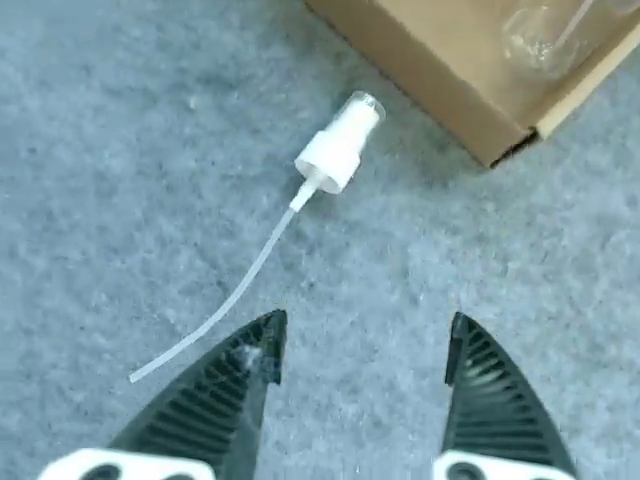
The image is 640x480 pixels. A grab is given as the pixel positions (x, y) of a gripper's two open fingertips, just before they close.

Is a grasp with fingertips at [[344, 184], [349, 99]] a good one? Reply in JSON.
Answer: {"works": false, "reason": "finger_hits_object"}

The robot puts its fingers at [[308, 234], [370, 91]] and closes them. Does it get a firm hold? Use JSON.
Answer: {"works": false, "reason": "blocked"}

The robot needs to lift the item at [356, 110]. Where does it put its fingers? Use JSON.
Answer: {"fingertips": [[292, 128], [378, 187]]}

